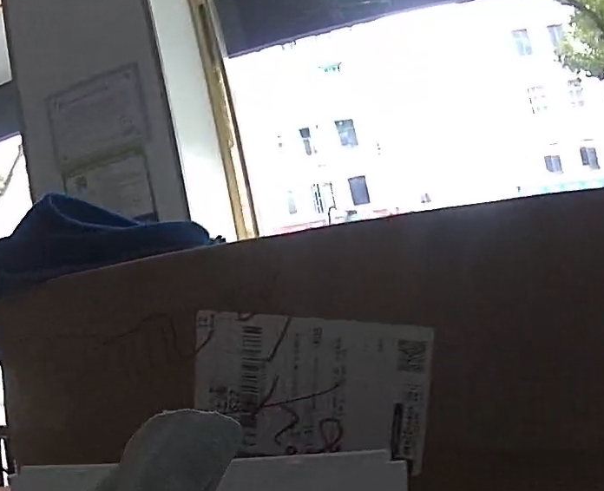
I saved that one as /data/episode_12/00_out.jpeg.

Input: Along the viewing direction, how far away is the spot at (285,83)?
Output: 3.66 m
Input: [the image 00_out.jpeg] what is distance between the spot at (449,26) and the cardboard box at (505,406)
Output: 3.55 m
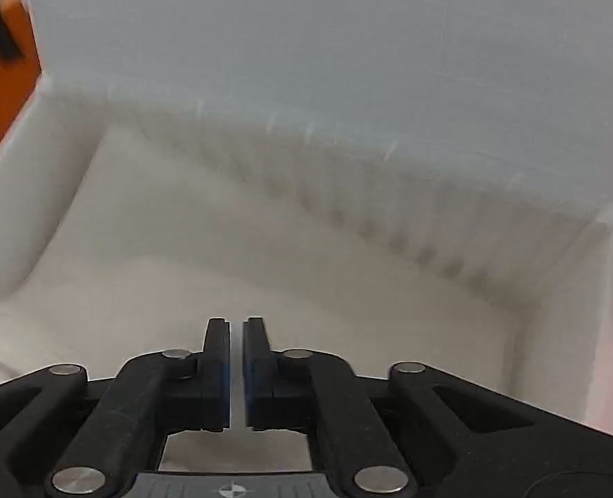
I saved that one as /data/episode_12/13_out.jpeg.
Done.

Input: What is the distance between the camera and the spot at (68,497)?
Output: 0.05 m
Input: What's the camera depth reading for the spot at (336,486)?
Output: 0.06 m
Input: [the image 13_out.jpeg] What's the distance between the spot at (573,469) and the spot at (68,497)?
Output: 0.06 m
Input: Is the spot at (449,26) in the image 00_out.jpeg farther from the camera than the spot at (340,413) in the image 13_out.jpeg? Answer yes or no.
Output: yes
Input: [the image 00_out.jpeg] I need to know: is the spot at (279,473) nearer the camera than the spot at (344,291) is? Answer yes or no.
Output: yes
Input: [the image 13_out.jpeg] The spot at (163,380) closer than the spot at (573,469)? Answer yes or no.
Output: no
